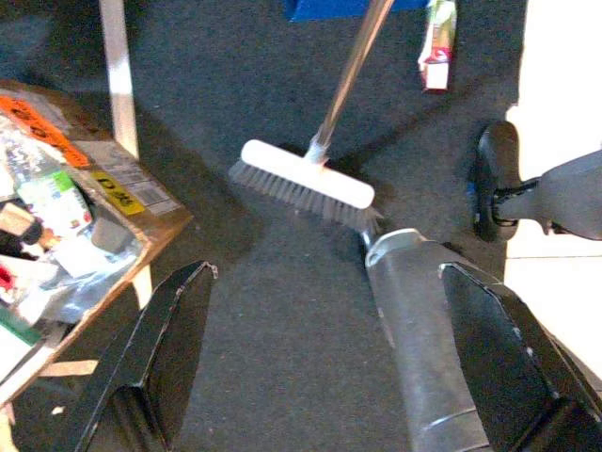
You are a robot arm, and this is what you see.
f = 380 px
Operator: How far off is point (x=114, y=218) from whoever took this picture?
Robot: 515 mm
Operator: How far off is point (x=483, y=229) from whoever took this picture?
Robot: 631 mm
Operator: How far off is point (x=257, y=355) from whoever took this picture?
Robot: 683 mm
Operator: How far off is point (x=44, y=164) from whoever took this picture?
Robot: 470 mm
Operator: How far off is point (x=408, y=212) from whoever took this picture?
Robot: 637 mm
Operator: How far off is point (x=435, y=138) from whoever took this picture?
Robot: 614 mm
